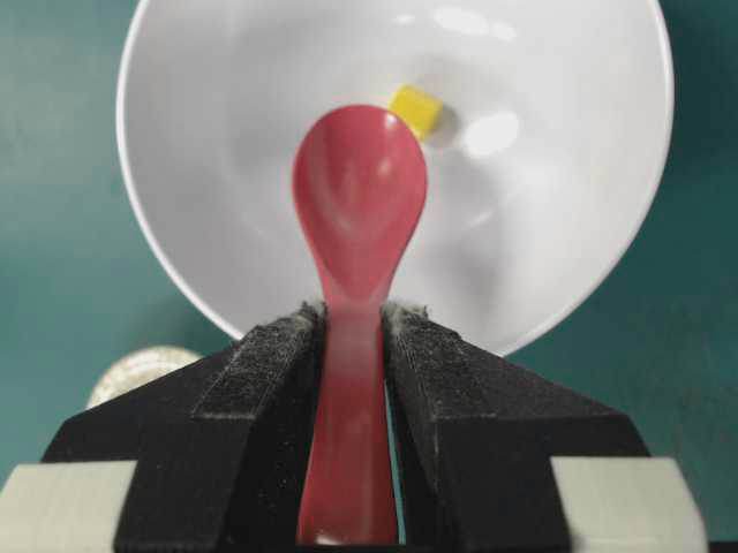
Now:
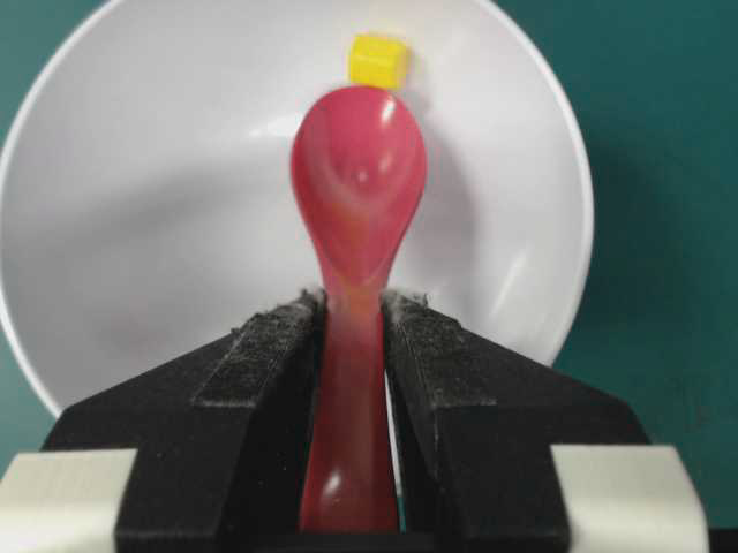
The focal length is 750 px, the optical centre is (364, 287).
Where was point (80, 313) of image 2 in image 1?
[201, 172]
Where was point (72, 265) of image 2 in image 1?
[194, 125]
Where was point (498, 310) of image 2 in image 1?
[583, 205]
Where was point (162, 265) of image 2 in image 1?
[274, 123]
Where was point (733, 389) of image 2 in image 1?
out of view
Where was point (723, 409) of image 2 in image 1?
out of view
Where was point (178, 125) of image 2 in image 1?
out of view
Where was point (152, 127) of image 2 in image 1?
out of view
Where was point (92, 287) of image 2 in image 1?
[212, 145]
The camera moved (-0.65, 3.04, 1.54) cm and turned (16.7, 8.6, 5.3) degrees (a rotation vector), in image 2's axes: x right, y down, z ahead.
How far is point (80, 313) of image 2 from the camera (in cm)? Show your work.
Match in image 1: (201, 172)
Lens distortion: small
Corrected for the turn = (201, 172) rotated by (-16.7, -8.6, -5.3) degrees = (77, 414)
Parallax in y = 414 - 313 = 101 px
Pixels from centre = 414 - 287 = 127 px
Depth = (focal length · move down - pixels from centre · move ahead) / parallax = (750 · 3.04 - 127 · 1.54) / 101 = (2280 - 195.58) / 101 = 2084.42 / 101 = 20.6 cm
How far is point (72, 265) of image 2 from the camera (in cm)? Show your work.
Match in image 1: (194, 125)
Lens distortion: small
Corrected for the turn = (194, 125) rotated by (-16.7, -8.6, -5.3) degrees = (69, 366)
Parallax in y = 366 - 265 = 101 px
Pixels from centre = 366 - 287 = 79 px
Depth = (focal length · move down - pixels from centre · move ahead) / parallax = (750 · 3.04 - 79 · 1.54) / 101 = (2280 - 121.66) / 101 = 2158.34 / 101 = 21.4 cm
